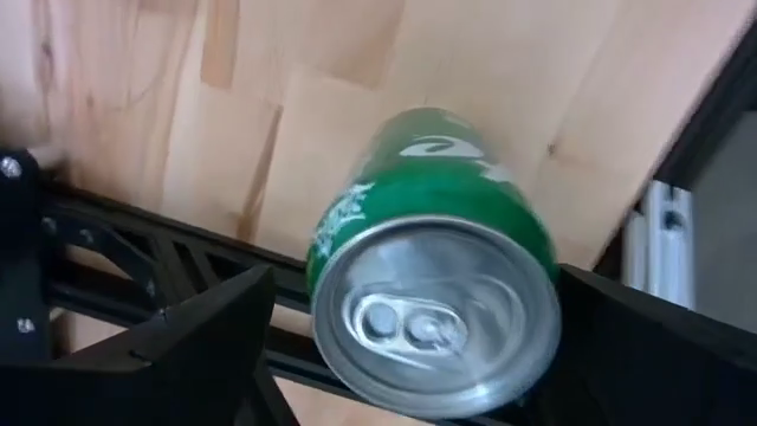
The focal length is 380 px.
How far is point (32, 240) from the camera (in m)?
0.201
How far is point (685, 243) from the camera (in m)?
0.188
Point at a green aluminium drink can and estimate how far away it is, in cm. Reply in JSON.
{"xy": [432, 237], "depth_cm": 7.9}
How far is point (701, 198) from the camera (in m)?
0.195
